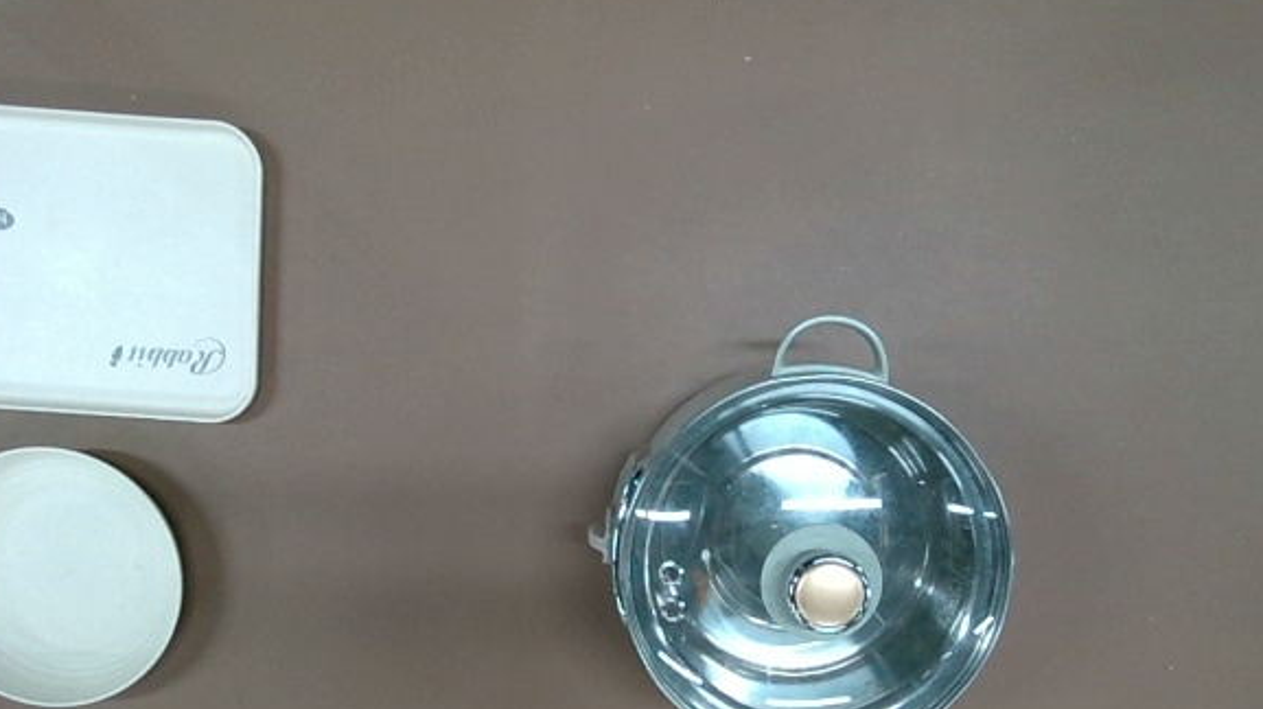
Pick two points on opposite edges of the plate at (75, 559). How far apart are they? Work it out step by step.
Actual span ≈ 19.4 cm
Edges: (77, 454), (77, 705)
Apparent span = 705 - 454 = 251 px
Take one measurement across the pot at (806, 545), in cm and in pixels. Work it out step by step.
Actual span ≈ 24.0 cm
Edges: (659, 687), (960, 436)
Apparent span = sqrt((960 - 659)^2 + (687 - 436)^2) = 392 px
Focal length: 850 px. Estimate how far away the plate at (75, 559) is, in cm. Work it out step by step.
Depth = focal length * actual span / apparent span = 850 * 19.4 / 251 = 65.7 cm
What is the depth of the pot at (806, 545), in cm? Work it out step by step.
Depth = focal length * actual span / apparent span = 850 * 24.0 / 392 = 52.0 cm
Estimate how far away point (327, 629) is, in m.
0.655
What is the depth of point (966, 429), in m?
0.638
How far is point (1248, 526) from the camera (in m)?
0.643
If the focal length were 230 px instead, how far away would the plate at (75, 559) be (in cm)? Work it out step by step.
Depth = focal length * actual span / apparent span = 230 * 19.4 / 251 = 17.8 cm
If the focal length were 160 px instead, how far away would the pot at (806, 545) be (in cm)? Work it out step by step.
Depth = focal length * actual span / apparent span = 160 * 24.0 / 392 = 9.8 cm
